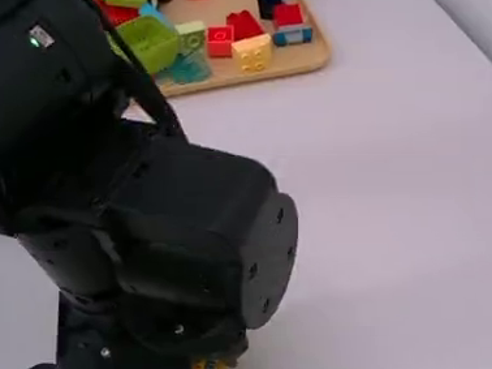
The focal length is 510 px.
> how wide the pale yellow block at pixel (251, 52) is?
44 mm
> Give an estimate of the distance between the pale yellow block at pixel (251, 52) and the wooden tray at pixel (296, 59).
63 mm
